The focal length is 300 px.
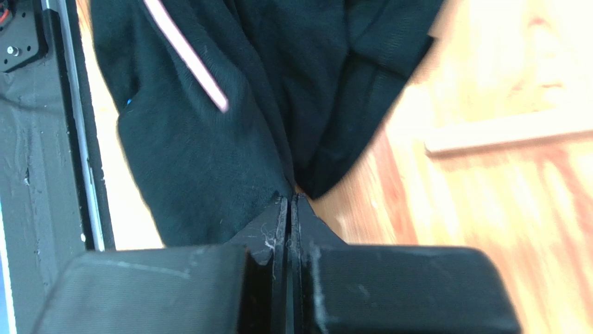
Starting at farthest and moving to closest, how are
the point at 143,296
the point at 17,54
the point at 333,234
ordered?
the point at 17,54 → the point at 333,234 → the point at 143,296

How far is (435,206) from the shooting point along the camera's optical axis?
200mm

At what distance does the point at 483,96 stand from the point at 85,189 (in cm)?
37.2

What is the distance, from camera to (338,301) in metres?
0.031

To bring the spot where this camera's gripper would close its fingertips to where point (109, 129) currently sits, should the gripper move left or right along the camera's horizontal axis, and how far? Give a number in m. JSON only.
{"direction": "left", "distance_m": 0.184}

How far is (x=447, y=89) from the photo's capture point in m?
0.200

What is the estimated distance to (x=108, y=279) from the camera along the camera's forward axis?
0.032m

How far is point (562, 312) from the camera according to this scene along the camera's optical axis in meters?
0.177

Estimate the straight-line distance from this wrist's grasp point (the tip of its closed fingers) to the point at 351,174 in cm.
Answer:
8.3

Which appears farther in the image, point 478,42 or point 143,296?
point 478,42

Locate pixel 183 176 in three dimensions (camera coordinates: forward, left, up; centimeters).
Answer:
(20.9, 7.7, -0.8)

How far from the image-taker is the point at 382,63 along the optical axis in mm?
198

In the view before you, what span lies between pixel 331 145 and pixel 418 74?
0.078m

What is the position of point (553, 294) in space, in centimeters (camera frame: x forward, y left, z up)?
(17.8, -15.7, -7.7)

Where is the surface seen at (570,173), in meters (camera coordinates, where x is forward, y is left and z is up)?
(0.177, -0.166, -0.004)

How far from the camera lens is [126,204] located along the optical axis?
28.9cm

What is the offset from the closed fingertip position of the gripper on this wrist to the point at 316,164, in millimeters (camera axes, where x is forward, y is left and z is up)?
(63, -17, 18)

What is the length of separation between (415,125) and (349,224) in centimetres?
8.4

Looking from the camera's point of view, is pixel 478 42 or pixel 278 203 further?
pixel 478 42

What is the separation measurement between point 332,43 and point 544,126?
0.427 ft

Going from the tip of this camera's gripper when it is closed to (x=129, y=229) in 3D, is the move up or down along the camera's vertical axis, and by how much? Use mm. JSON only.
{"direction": "down", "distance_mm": 45}

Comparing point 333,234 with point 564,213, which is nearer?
point 333,234

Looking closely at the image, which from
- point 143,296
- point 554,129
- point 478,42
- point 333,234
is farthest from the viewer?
point 478,42

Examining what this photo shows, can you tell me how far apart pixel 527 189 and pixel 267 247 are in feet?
0.606

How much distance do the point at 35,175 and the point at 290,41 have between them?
0.326 m

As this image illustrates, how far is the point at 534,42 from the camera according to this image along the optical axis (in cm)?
18.5

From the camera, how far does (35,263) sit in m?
0.322
